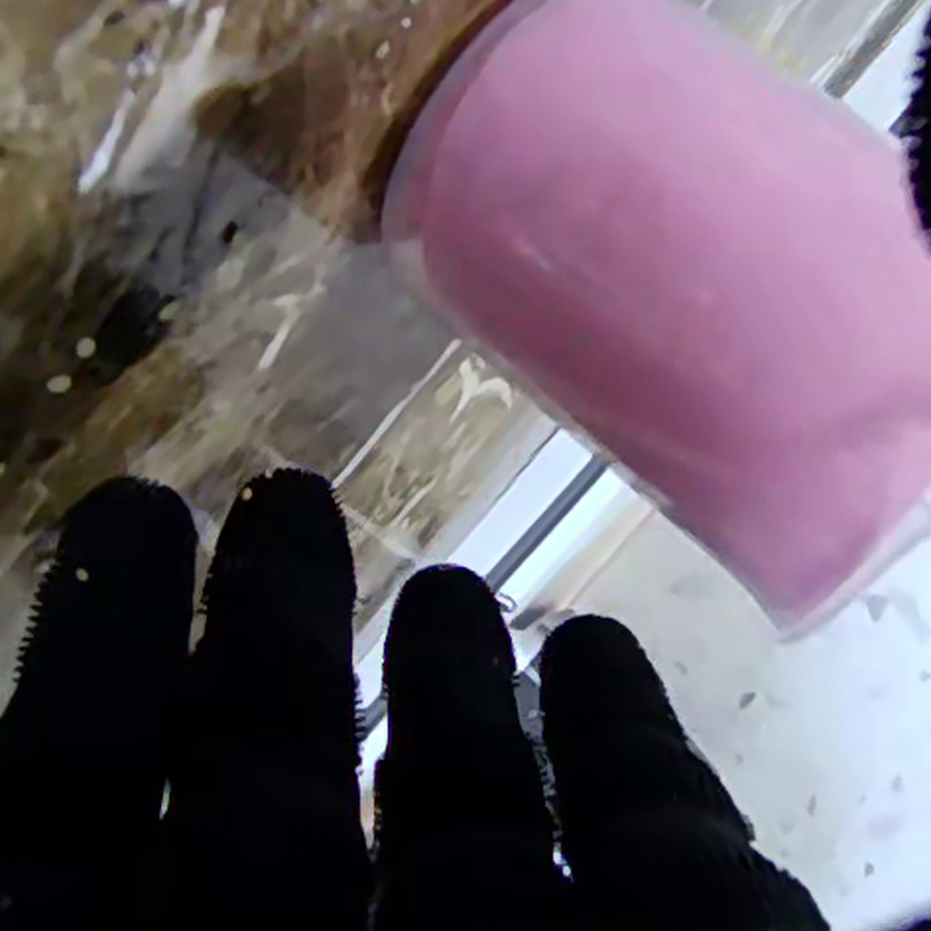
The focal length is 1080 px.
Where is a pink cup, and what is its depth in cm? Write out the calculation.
Location: (695, 268)
Edge pixels: (567, 430), (857, 117)
Size in the image = √((857 − 567)² + (430 − 117)²) = 427 px
Real size ≈ 5.6 cm
Depth = focal length × real size / size in the image = 1080 × 5.6 / 427 = 14.2 cm
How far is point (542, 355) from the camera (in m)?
0.146
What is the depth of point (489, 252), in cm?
14.4
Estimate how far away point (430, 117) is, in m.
0.147
